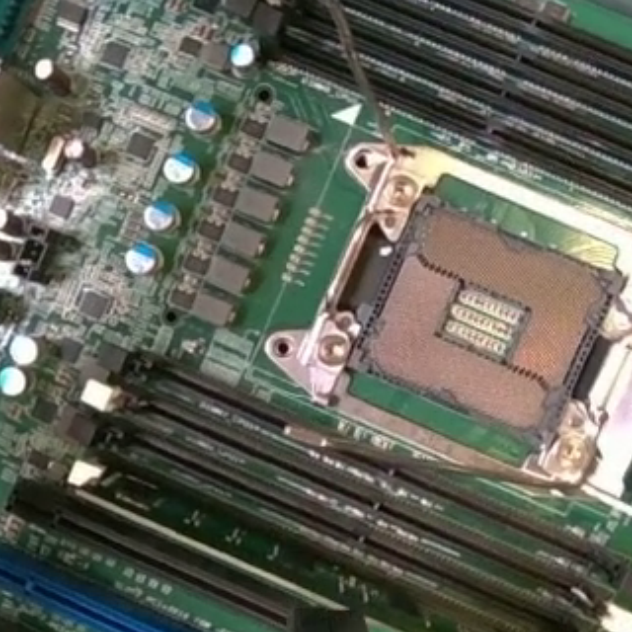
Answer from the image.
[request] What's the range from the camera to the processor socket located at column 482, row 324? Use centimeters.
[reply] 21.3
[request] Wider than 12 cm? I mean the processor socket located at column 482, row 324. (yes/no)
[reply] No
